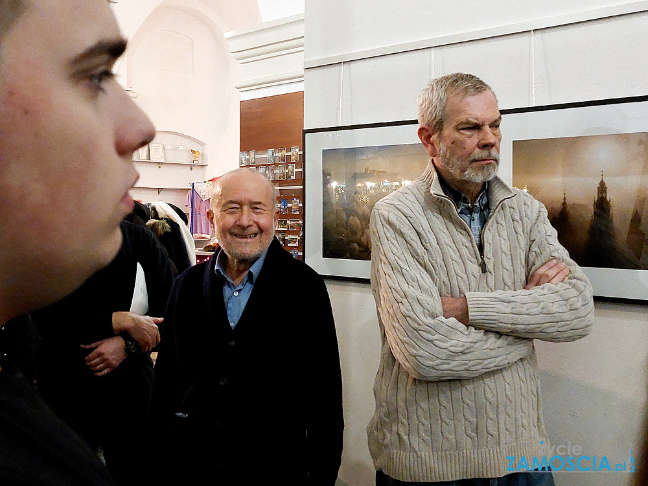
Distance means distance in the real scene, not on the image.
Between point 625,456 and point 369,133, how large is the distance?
1.95 meters

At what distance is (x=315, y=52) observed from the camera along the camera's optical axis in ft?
9.73

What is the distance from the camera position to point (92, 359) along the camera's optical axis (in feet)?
6.86

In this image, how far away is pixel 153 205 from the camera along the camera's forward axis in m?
3.75

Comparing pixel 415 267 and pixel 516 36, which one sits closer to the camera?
pixel 415 267

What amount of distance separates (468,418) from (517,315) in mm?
376

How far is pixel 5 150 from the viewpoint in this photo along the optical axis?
0.34m

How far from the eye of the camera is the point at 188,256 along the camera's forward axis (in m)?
3.62

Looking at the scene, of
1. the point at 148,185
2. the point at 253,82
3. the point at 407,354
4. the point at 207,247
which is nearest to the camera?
the point at 407,354

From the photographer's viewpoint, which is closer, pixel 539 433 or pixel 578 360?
pixel 539 433

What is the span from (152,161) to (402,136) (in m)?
7.57

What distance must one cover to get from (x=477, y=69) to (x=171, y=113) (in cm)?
822

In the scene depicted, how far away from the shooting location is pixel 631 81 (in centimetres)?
204

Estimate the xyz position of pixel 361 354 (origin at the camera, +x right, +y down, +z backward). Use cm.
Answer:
(21, 64, -278)

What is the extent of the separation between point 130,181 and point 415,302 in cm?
128

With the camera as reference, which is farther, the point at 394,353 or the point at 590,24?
the point at 590,24

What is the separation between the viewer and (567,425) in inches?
85.4

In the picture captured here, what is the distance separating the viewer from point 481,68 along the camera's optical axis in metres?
2.38

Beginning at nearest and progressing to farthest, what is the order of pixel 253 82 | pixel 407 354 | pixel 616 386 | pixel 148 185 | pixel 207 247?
pixel 407 354 < pixel 616 386 < pixel 253 82 < pixel 207 247 < pixel 148 185

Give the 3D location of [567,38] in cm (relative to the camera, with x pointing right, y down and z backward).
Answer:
(109, -91, -217)

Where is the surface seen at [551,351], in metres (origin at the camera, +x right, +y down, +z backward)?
(1.03, 0.49, -2.21)

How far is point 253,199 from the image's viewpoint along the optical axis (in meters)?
2.14

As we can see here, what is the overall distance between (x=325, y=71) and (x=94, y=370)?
6.69 feet
